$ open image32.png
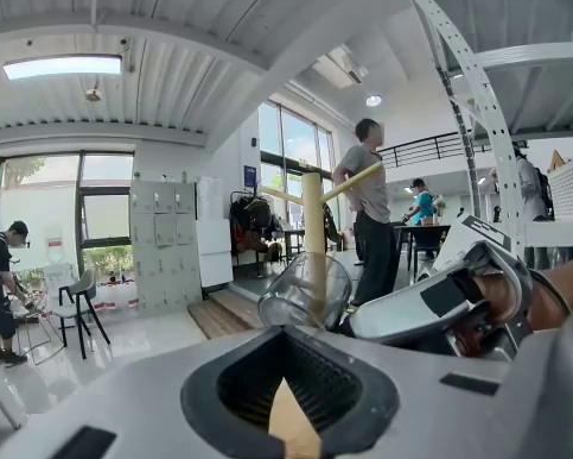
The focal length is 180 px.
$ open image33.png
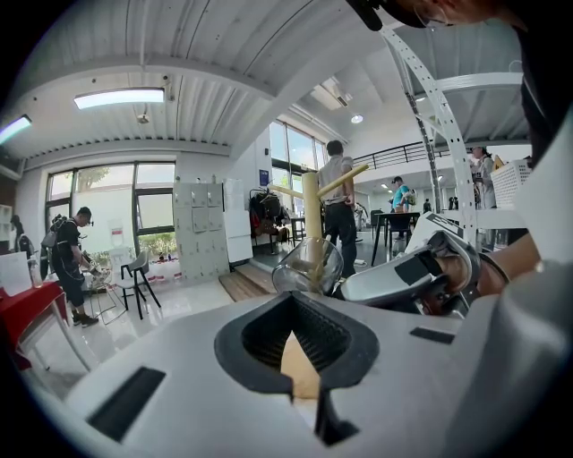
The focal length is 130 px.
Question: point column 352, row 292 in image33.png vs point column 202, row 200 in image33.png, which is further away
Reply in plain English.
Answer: Point column 202, row 200 in image33.png, I'd say.

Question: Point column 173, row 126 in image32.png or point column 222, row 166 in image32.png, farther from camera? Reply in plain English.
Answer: Point column 222, row 166 in image32.png sits farther back.

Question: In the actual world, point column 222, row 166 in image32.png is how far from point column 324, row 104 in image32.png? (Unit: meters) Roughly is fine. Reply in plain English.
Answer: That's roughly 4.2 metres.

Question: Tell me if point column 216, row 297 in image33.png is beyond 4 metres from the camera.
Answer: no

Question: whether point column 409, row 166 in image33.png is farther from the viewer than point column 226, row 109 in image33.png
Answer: yes

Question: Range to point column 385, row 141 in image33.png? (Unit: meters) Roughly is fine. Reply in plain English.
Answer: Depth: 4.5 metres.

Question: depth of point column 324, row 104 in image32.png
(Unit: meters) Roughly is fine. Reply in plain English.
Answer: Point column 324, row 104 in image32.png sits about 5.1 metres away.

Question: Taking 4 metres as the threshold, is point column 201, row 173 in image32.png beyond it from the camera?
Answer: no

